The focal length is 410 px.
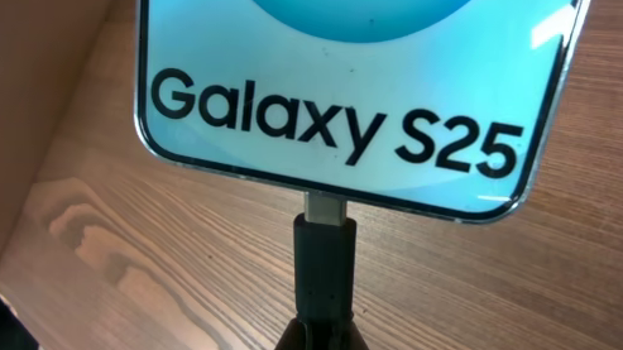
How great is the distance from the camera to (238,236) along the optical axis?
46.4 centimetres

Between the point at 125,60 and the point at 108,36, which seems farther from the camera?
the point at 108,36

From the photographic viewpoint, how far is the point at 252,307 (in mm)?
429

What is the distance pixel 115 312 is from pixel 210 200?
0.204m

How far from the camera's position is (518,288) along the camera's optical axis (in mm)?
309

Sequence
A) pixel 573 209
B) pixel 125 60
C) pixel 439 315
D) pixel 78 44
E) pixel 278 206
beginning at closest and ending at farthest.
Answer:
pixel 573 209 < pixel 439 315 < pixel 278 206 < pixel 125 60 < pixel 78 44

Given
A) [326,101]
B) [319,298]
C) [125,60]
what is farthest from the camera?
[125,60]

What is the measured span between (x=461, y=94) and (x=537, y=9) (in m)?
0.016

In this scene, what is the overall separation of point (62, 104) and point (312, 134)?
81.8 cm

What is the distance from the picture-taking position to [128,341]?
0.510 m

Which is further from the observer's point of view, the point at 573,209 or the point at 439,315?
the point at 439,315

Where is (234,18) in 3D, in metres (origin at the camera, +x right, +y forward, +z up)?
(-0.012, 0.066, 0.025)

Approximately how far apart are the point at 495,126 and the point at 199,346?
0.463 meters

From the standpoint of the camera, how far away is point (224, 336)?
438mm

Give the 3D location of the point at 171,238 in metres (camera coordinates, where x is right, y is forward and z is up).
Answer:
(-0.176, 0.519, -0.080)

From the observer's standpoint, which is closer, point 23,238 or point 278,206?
point 278,206

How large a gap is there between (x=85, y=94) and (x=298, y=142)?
0.779 meters

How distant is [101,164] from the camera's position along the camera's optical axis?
64.3cm

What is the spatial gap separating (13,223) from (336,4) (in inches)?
34.20

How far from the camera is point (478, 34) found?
0.198 feet

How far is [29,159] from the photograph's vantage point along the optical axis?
73.2 centimetres

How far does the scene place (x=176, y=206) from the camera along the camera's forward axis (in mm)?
531

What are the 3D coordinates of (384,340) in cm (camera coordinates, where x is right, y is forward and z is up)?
(6.4, 35.1, -14.4)
